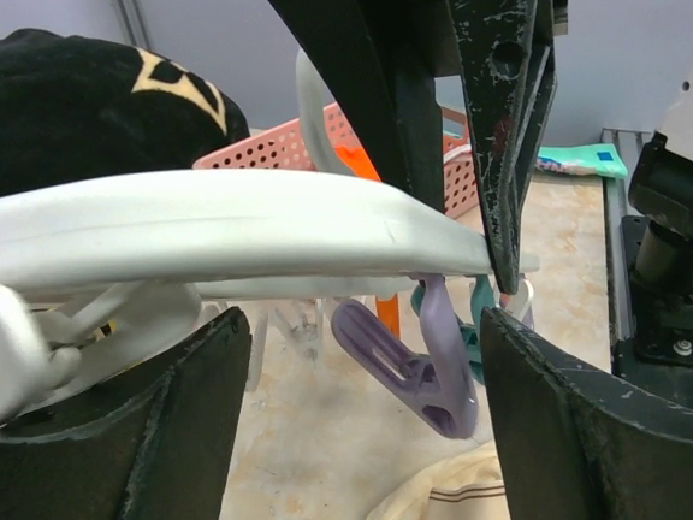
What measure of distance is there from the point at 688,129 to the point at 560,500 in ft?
1.224

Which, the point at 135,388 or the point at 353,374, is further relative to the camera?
the point at 353,374

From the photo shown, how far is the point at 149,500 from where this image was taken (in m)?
0.081

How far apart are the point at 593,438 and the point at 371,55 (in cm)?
9.8

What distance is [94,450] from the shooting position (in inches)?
2.56

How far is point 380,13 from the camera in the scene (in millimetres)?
129

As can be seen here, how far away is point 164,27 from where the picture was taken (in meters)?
0.842

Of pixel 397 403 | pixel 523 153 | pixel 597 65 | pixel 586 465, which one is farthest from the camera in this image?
pixel 597 65

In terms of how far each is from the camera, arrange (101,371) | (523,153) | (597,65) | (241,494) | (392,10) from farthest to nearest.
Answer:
1. (597,65)
2. (241,494)
3. (523,153)
4. (392,10)
5. (101,371)

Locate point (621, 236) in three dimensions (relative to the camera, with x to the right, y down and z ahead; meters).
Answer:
(0.290, -0.025, 0.535)

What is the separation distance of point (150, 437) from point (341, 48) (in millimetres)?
96

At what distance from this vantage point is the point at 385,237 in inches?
3.67

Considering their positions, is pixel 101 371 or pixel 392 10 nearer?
pixel 101 371

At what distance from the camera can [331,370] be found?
443mm

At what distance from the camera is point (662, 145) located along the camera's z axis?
0.385 meters

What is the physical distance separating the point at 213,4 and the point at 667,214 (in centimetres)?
69.5

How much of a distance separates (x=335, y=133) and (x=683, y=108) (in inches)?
15.53

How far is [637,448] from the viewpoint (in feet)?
0.205

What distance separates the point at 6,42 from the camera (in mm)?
551

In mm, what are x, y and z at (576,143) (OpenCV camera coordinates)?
(335, -169, 740)

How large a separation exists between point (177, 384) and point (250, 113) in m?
0.863

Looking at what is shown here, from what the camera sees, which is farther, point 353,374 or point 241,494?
point 353,374

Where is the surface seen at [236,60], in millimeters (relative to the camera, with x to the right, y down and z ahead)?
(-178, -323, 842)
